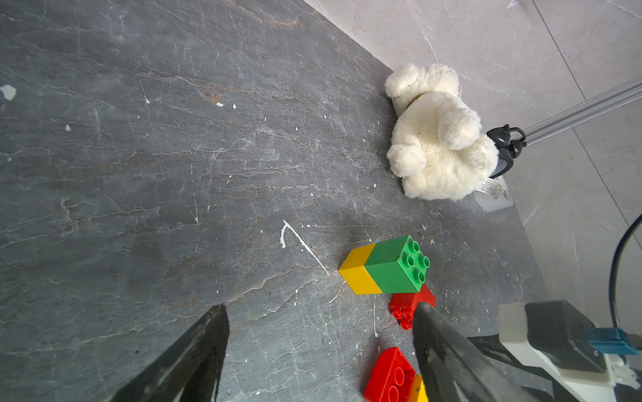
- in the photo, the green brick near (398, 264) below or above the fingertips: Above.
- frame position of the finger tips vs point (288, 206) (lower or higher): Lower.
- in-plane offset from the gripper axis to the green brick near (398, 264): 6.3 cm right, then 4.3 cm down.
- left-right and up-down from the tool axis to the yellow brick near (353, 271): 3.3 cm right, then 7.8 cm down.
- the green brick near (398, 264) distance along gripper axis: 7.6 cm.
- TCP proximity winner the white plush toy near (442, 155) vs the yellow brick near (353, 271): The yellow brick.
